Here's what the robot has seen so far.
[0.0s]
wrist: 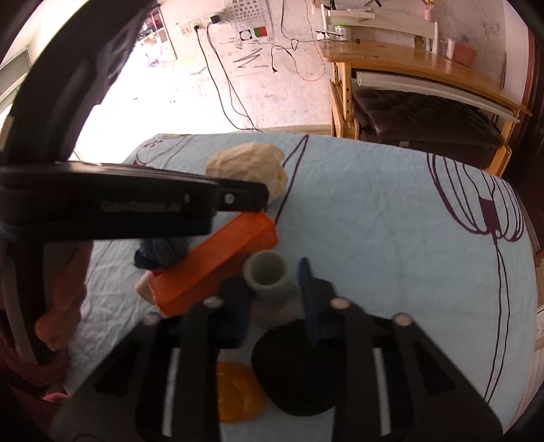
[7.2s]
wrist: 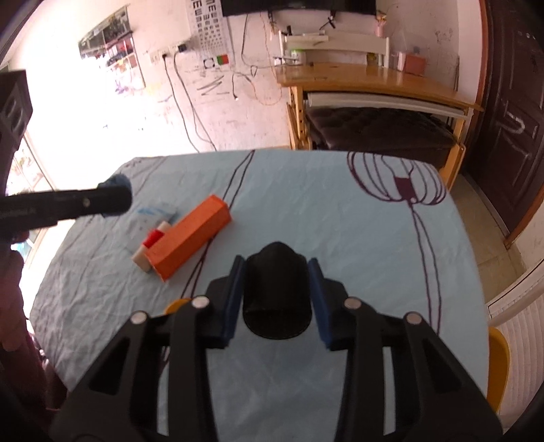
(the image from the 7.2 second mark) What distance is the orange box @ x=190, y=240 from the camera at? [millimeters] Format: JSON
{"answer_mm": 176}
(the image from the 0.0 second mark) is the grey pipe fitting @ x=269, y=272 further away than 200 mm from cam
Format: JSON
{"answer": false}
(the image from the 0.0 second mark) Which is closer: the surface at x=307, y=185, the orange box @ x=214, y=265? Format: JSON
{"answer": "orange box @ x=214, y=265"}
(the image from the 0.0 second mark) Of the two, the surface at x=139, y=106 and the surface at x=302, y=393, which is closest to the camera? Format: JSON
{"answer": "surface at x=302, y=393"}
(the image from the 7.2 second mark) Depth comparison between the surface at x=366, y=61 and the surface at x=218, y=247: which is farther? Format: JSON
{"answer": "surface at x=366, y=61"}
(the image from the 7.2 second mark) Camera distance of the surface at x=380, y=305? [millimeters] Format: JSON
{"answer_mm": 135}
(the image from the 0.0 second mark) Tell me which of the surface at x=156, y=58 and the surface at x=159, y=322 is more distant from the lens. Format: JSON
{"answer": "surface at x=156, y=58"}
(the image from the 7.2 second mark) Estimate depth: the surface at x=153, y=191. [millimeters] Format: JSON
{"answer_mm": 263}
